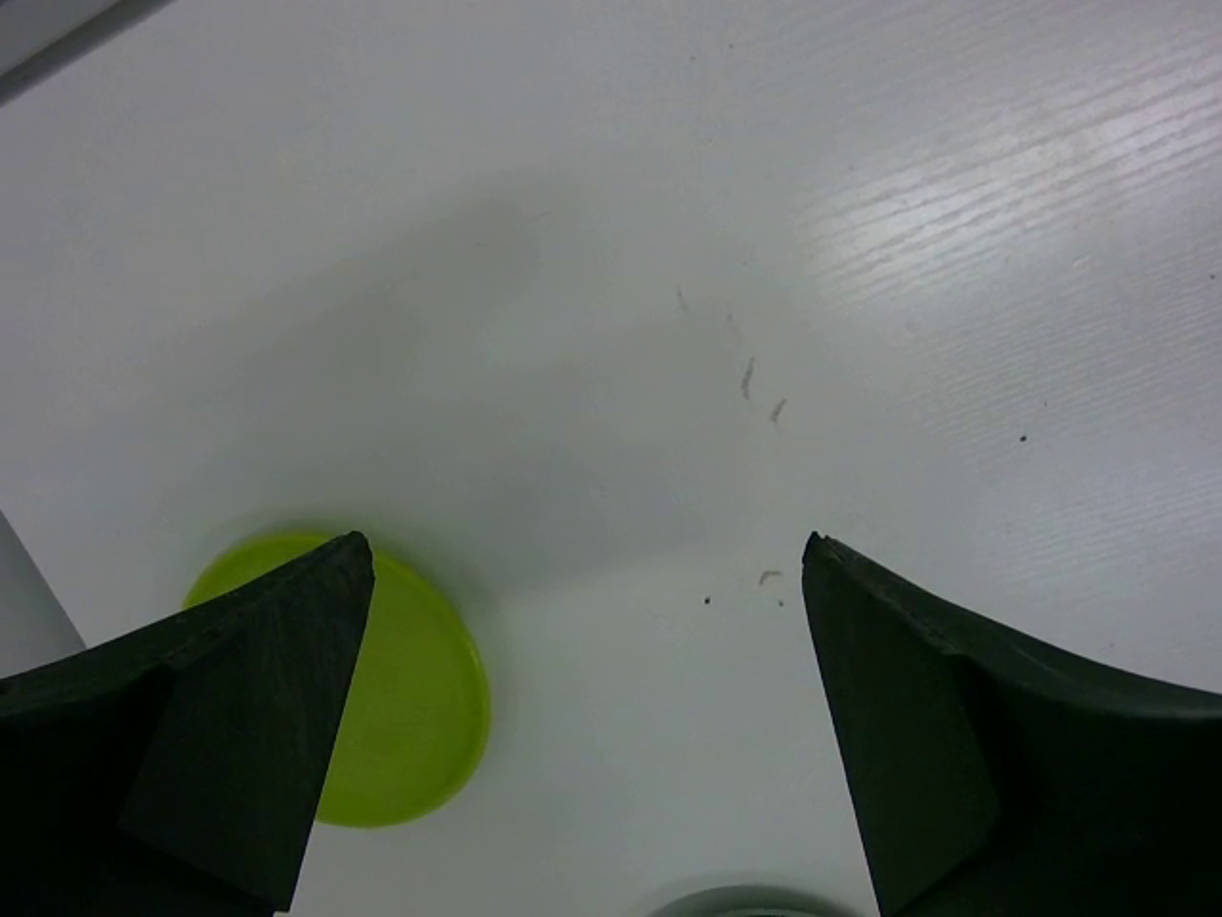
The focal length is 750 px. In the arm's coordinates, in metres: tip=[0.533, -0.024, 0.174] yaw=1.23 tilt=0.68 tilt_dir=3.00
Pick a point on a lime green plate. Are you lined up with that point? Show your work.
Lime green plate: at (413, 730)
Where the gripper would land if it went straight down: (662, 426)
Gap right in the picture ≈ -0.117 m
Gap up in the picture ≈ -0.146 m
Picture right, in the arm's axes = (cos(yaw), sin(yaw)) = (cos(1.23), sin(1.23)) = (0.334, 0.942)
Picture up, in the arm's axes = (-sin(yaw), cos(yaw)) = (-0.942, 0.334)
Move = gap right × picture right + gap up × picture up = -0.117 × (0.334, 0.942) + (-0.146) × (-0.942, 0.334) = (0.098, -0.159) m
New position = tip + move = (0.533, -0.024) + (0.098, -0.159) = (0.631, -0.183) m
Length of the move = √(0.098² + (-0.159)²) = 0.187 m
Lined up (within 0.02 m)? 0.187 ≥ 0.02, so no
